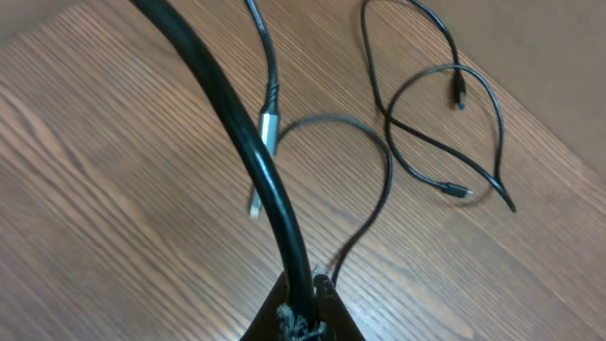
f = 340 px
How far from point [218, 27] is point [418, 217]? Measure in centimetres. approx 27.2 cm
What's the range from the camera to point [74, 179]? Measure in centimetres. I'd say 26.8 cm.
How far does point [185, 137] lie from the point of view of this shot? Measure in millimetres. Estimated at 298 mm.
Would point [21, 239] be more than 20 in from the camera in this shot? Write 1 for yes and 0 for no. 0
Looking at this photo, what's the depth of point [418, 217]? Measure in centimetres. I'd estimate 32.7 cm.
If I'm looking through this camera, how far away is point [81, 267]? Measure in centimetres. I'd estimate 25.2 cm.
